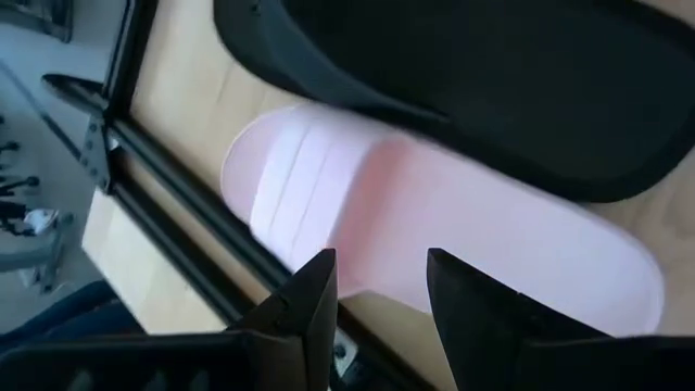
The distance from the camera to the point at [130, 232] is 32.4 centimeters.
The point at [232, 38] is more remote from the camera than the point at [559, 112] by 8.9 centimeters.
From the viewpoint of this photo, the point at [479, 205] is 17.1 centimeters away.
